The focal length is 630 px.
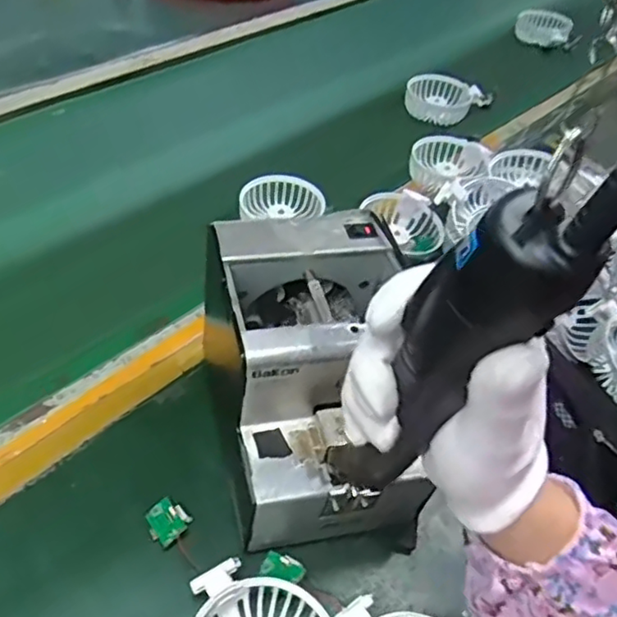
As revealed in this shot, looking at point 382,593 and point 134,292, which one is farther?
point 134,292

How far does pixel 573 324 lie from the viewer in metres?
0.584

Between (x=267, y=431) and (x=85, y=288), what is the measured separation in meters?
0.269

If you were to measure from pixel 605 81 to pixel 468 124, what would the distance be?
32.1 cm

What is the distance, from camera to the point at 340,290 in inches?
17.99

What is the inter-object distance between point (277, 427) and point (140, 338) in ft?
0.724

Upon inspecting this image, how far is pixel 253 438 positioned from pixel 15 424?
7.82 inches

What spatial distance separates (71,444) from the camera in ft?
1.502

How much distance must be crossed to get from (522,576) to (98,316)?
1.382ft

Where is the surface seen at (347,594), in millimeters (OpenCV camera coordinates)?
(25, 188, 404)

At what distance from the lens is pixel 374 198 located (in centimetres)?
64.7

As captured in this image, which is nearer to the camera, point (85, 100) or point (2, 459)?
point (2, 459)

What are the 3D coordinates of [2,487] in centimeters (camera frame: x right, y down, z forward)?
(-21.6, 12.6, 42.5)

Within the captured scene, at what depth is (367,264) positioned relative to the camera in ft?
1.459

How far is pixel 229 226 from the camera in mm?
410

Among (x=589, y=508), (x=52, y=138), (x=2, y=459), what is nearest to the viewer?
(x=589, y=508)

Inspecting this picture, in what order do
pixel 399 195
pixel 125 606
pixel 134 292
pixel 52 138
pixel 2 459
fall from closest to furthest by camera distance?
pixel 125 606 < pixel 2 459 < pixel 134 292 < pixel 399 195 < pixel 52 138

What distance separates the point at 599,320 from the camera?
560 millimetres

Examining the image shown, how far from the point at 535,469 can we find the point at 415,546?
0.201m

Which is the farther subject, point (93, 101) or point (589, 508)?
point (93, 101)

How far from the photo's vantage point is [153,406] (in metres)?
0.486

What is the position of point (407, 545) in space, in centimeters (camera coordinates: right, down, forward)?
(7.0, 16.9, 44.3)

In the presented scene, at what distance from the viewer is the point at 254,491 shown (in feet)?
1.216
